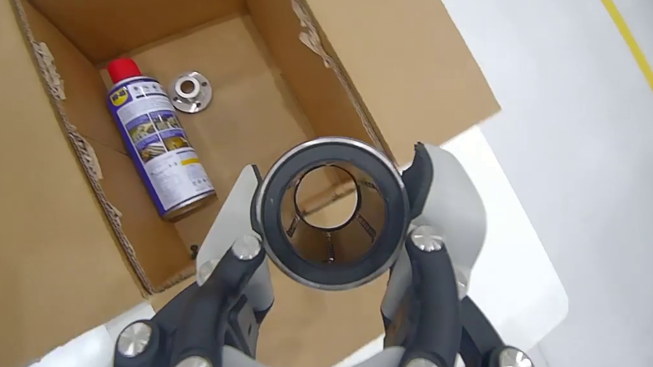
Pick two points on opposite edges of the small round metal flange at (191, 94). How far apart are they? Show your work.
Real span ≈ 5.1 cm
Edges: (184, 73), (198, 112)
Apparent span = √((198 - 184)² + (112 - 73)²) = 41 px
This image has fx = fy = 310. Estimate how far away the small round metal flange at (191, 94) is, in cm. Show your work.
Depth = focal length · real span / apparent span = 310 · 5.1 / 41 = 38.6 cm
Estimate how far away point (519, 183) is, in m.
1.256
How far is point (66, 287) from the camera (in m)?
0.218
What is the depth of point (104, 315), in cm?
22.2
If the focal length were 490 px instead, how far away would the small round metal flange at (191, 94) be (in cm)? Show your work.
Depth = focal length · real span / apparent span = 490 · 5.1 / 41 = 61.0 cm
